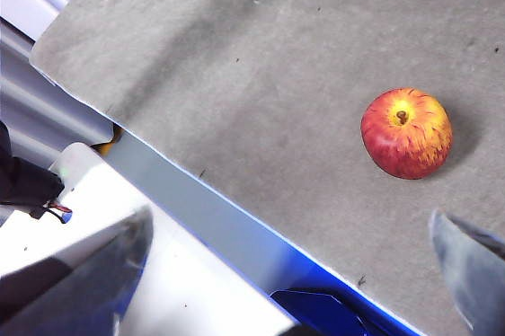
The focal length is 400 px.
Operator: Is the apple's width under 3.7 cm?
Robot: No
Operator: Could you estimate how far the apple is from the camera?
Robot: About 31.0 cm
